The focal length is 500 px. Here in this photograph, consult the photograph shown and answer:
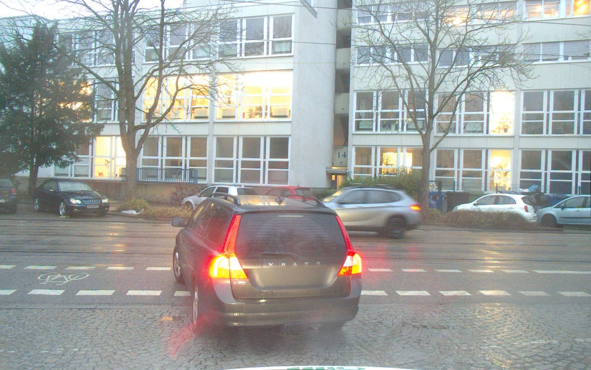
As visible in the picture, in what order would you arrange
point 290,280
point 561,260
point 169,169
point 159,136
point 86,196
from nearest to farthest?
point 290,280, point 561,260, point 86,196, point 159,136, point 169,169

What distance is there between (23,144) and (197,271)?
2341 centimetres

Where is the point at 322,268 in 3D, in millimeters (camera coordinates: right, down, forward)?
(228, 842, 5068)

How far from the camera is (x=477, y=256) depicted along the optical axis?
12.0 metres

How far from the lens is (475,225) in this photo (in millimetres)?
21014

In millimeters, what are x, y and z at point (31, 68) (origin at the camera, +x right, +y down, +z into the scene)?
(-12788, -5130, 23644)

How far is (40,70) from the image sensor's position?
84.6 feet

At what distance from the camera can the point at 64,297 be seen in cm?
712

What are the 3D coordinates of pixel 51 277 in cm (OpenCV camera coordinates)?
(-418, 152, 834)

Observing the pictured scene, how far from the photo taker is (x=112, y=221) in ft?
61.5

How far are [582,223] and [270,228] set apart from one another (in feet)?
73.4

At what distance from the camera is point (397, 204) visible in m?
15.5

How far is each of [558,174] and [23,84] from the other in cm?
3157

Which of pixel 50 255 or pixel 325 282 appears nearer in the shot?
pixel 325 282

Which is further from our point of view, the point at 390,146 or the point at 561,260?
the point at 390,146

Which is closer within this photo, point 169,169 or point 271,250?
point 271,250

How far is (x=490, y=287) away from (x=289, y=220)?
4.94m

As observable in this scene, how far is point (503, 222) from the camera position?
21153 millimetres

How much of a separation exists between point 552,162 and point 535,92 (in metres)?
5.69

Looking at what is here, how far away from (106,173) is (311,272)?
33.6 metres

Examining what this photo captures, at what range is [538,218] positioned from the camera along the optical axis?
23.3 m

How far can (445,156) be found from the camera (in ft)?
130

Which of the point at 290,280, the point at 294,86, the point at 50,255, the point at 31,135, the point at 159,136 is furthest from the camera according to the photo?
the point at 159,136
